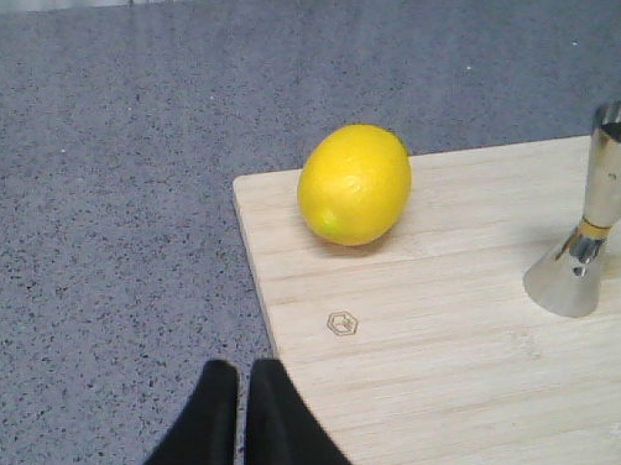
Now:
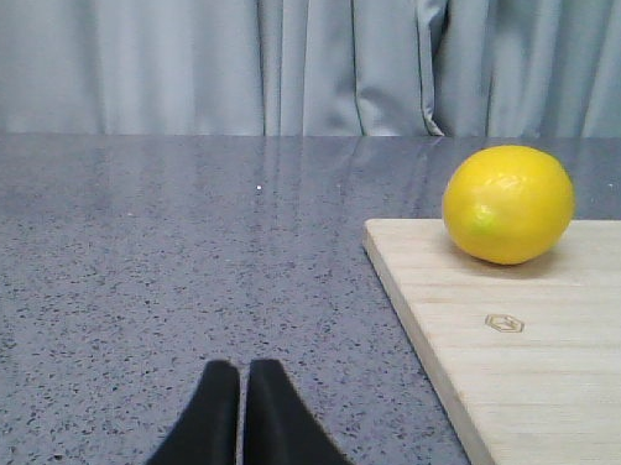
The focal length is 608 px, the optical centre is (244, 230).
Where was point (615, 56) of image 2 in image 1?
out of view
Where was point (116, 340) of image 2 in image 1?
[9, 374]
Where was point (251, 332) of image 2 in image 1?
[132, 343]
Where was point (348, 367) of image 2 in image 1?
hidden
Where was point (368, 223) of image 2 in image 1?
[236, 183]
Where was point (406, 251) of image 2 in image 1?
[268, 228]
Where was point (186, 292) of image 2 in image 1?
[68, 294]
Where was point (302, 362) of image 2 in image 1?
[178, 377]
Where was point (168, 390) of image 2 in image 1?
[63, 432]
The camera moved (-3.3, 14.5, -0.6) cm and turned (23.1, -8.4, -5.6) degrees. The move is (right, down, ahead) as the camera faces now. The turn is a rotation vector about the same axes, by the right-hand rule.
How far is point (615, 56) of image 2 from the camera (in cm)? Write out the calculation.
Same point in image 1: out of view, so can't triangulate
Estimated depth ≈ 69.7 cm
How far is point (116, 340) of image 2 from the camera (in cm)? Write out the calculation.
Same point in image 1: (9, 374)
Lens distortion: small
Corrected for the turn = (9, 374) rotated by (-23.1, 8.4, 5.6) degrees = (46, 636)
Disparity in y = 636 - 340 = 296 px
Pixels from centre = 636 - 230 = 406 px
Depth = (focal length * move down - pixels from centre * move ahead) / disparity = (608 * 14.5 - 406 * (-0.6)) / 296 = (8816 - (-243.6)) / 296 = 9059.6 / 296 = 30.6 cm
